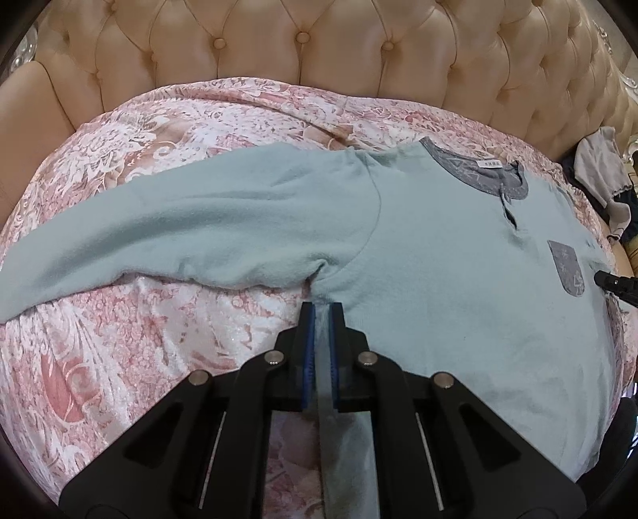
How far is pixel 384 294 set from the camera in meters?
0.129

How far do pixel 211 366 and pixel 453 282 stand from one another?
0.477 ft

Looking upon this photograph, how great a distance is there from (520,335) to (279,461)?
6.82 inches

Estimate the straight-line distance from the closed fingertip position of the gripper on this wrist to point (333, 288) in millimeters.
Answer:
20

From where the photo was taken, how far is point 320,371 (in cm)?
10.4

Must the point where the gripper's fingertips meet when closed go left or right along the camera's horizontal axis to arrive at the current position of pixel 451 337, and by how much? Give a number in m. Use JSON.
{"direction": "right", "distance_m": 0.077}

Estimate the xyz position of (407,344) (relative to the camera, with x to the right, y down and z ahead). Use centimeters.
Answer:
(4.6, 4.7, 11.8)

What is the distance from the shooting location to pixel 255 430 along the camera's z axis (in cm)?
4.9

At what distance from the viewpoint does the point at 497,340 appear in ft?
0.410

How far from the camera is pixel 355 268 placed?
0.430 ft

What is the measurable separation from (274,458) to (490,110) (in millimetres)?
620

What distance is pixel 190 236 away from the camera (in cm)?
11.8

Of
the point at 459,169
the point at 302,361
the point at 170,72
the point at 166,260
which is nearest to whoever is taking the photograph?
the point at 302,361

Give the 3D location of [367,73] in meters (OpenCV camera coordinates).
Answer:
(0.083, -0.316, 0.336)

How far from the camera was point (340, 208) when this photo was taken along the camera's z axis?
0.486 ft

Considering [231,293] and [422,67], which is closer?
[231,293]

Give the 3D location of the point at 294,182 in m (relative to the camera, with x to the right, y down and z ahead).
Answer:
(-0.016, -0.046, 0.150)

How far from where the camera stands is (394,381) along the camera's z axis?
67 millimetres

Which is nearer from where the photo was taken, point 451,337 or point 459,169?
point 451,337

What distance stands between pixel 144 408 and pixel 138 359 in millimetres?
24

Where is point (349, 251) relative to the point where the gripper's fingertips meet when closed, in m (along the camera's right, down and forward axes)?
(0.017, -0.037, 0.005)

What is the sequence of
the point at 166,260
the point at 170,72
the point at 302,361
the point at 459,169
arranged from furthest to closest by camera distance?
the point at 170,72, the point at 459,169, the point at 166,260, the point at 302,361

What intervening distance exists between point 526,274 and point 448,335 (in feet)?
0.362

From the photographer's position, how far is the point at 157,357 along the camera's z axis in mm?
88

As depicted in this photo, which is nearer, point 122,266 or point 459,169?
point 122,266

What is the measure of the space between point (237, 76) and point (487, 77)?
47.0 cm

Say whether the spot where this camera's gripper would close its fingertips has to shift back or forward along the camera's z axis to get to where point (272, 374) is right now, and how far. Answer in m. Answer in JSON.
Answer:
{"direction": "back", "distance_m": 0.057}
